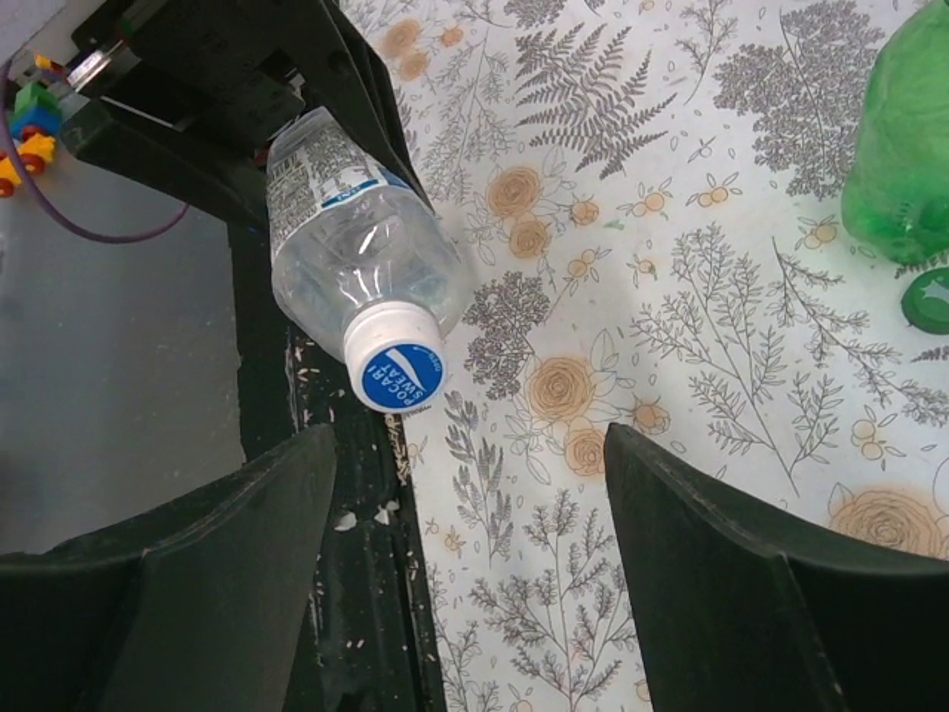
- Please compare the white cap located at (393, 355) and the green cap located at (921, 297) and say which is nearer to the camera.
- the white cap
- need width of the white cap located at (393, 355)
- 2.8 cm
- Need depth of the green bottle from the camera.
- 24.4 cm
